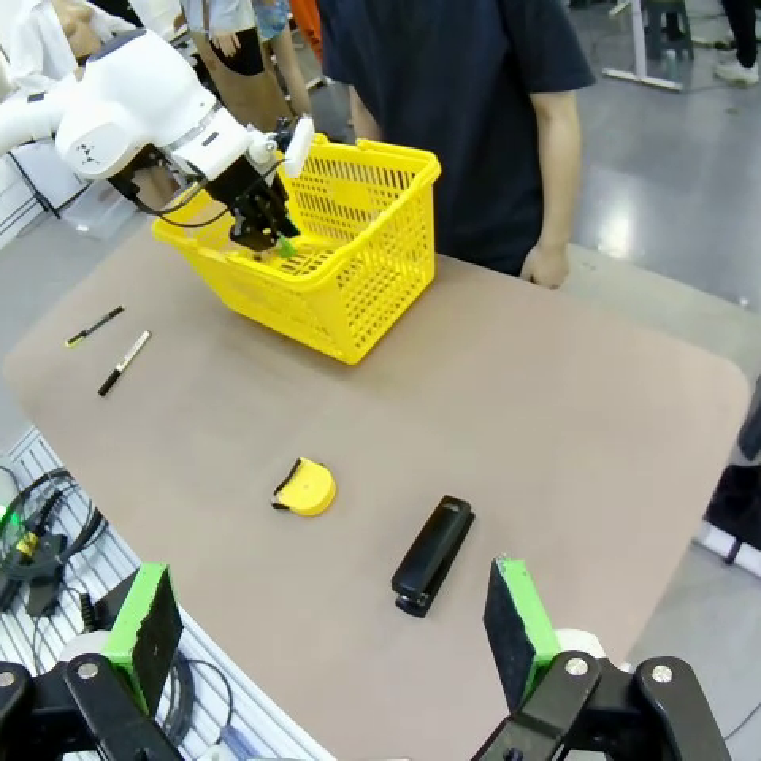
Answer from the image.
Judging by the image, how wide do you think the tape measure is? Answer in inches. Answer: around 2.3 inches
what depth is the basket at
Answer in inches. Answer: around 24.7 inches
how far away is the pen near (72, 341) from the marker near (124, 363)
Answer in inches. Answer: around 7.5 inches
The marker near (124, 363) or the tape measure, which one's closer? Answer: the tape measure
